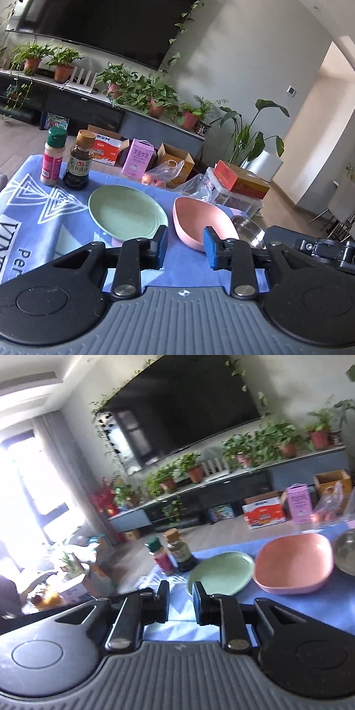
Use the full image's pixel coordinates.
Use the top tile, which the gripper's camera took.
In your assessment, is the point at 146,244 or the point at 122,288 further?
the point at 146,244

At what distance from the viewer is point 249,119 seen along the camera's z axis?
1.703m

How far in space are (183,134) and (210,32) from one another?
0.867m

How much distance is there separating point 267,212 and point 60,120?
2.029 m

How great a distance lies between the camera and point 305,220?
232.9cm

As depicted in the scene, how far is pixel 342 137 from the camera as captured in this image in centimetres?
199.2

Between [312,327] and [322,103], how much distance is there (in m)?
3.211

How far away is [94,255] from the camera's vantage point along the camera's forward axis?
80mm

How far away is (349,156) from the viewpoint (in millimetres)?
2164

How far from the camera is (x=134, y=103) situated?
1.268 metres

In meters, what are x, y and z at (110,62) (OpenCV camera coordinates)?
(-0.487, -0.825, 1.254)

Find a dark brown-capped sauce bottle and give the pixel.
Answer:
(79, 165)

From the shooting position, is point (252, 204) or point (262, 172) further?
point (262, 172)

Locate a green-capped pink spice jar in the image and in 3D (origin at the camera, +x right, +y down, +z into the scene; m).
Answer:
(53,159), at (-0.188, -0.027, 0.270)

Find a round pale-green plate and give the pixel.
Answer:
(127,212)

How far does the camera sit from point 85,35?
1.101 meters

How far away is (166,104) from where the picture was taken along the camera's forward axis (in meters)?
1.272

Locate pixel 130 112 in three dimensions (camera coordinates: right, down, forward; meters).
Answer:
(-0.315, -0.436, 1.306)

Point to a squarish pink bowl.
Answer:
(200, 222)

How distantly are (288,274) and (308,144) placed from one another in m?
3.011

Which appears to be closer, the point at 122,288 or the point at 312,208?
the point at 122,288
